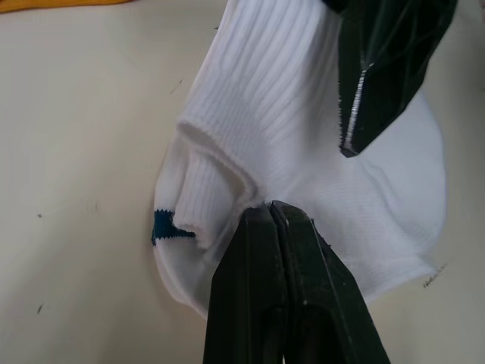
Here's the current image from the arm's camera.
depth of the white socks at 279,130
approx. 100 millimetres
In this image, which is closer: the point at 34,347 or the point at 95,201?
the point at 34,347
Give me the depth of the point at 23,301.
approx. 86 millimetres
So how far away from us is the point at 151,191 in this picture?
approx. 103 millimetres
